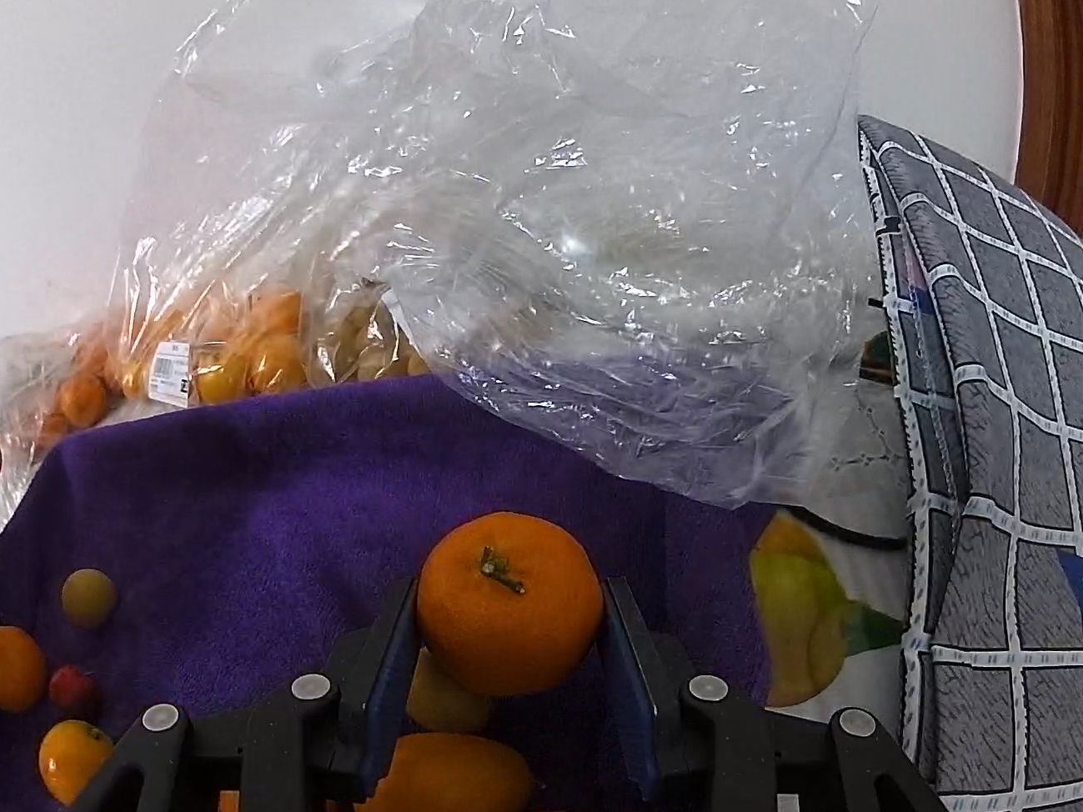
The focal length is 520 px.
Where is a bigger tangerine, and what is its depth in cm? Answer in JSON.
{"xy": [510, 614], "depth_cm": 9.8}
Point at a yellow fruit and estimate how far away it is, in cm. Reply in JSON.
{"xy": [446, 697], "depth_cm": 11.2}
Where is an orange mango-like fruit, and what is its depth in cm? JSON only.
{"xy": [442, 793], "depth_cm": 9.2}
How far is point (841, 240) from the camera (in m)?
0.126
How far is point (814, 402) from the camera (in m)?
0.123
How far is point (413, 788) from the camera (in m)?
0.092
